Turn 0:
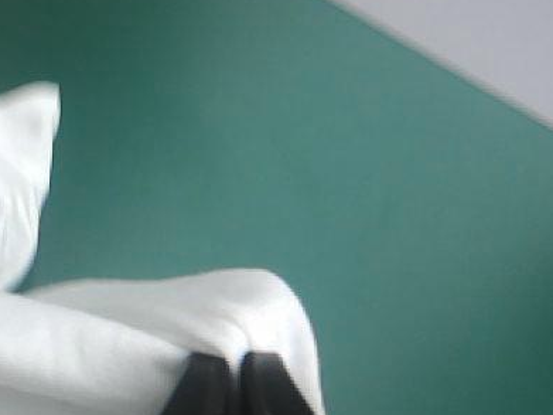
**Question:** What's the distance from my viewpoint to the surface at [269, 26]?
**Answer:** Close to 23.3 in.

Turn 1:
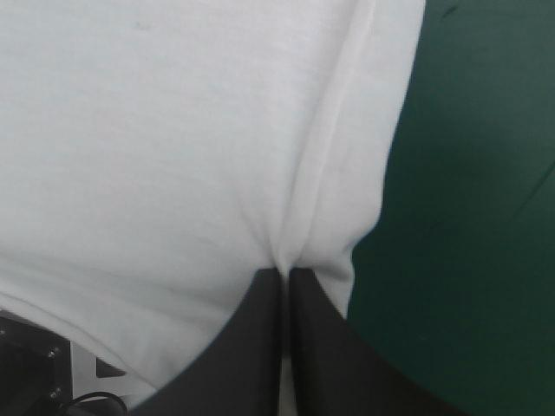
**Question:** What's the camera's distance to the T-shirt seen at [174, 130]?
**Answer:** Close to 6.1 in.

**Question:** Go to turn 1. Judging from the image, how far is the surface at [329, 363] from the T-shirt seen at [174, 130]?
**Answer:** Just about 4.2 in.

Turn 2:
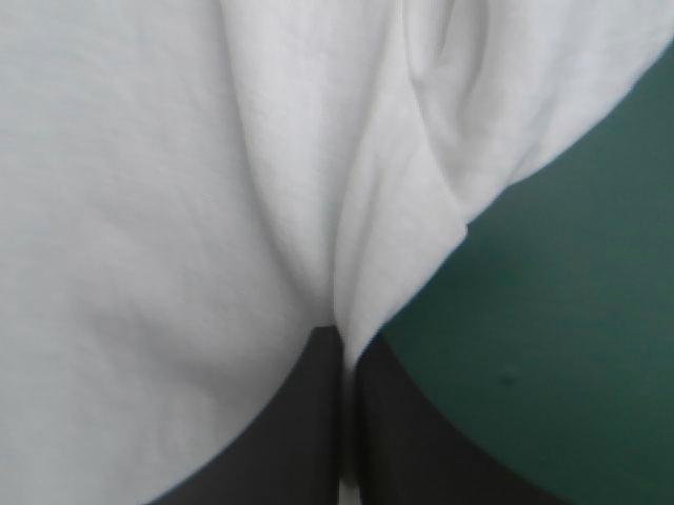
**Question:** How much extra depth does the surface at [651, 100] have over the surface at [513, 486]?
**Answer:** Roughly 2.9 in farther from the camera.

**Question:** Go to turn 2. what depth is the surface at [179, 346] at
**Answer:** The camera is 5.9 in from the surface at [179, 346].

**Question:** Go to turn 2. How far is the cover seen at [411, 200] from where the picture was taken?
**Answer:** 5.2 in, roughly.

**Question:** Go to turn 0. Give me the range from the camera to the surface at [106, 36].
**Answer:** The surface at [106, 36] sits about 20.9 in away.

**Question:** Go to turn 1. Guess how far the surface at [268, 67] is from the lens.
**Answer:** It's about 5.8 in away.

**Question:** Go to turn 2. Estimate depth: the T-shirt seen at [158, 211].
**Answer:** I'd estimate 5.7 in.

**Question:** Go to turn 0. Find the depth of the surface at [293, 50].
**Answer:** The depth is 23.2 in.

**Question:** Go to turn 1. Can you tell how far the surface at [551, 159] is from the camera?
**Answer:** 5.9 in or so.

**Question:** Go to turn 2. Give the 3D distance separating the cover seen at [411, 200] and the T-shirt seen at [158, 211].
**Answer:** I'd say 2.7 in.

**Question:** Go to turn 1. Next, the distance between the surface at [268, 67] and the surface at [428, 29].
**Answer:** I get 2.2 in.

